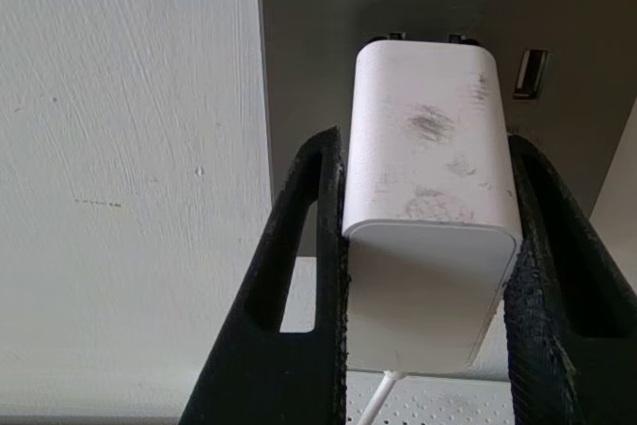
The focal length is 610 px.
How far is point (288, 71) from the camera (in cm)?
14.0
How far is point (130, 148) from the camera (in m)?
0.164
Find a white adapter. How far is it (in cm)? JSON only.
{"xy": [433, 232], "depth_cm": 9.8}
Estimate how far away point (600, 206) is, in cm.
17.8
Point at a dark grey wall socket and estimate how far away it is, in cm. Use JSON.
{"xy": [558, 4], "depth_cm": 12.9}
